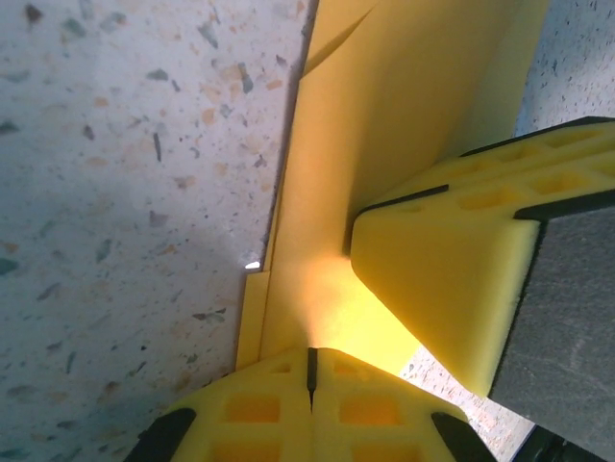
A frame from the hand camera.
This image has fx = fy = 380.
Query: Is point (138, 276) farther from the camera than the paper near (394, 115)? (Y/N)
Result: N
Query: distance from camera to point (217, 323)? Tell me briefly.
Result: Close to 7.4 cm.
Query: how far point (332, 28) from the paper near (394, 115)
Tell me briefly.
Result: About 2.6 cm, straight-line.
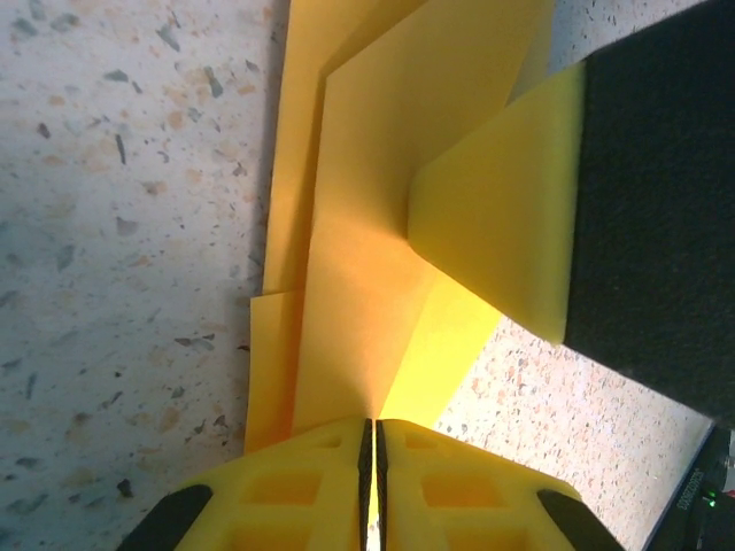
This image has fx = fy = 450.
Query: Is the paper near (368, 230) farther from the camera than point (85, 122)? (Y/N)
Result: Y
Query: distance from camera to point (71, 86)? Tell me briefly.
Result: Close to 6.1 cm.
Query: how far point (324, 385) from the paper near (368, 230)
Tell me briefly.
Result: About 3.3 cm, straight-line.
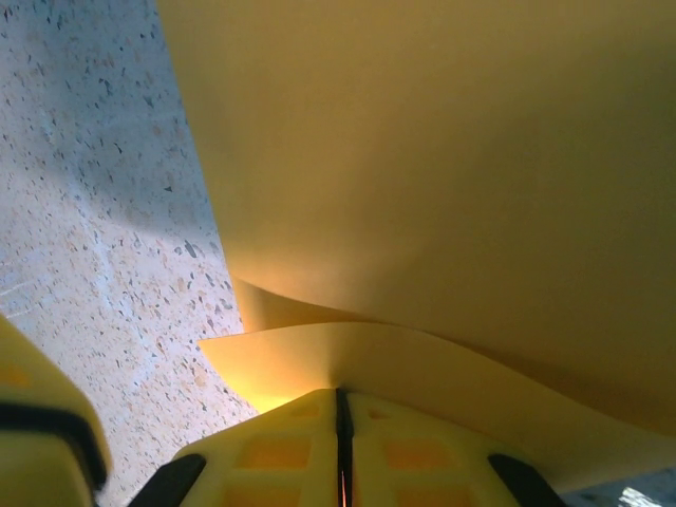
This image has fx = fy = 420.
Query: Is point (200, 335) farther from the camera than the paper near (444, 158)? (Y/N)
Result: Y
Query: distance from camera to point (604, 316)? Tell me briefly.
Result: Close to 5.3 cm.
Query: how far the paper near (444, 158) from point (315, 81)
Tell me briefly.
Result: About 2.4 cm, straight-line.
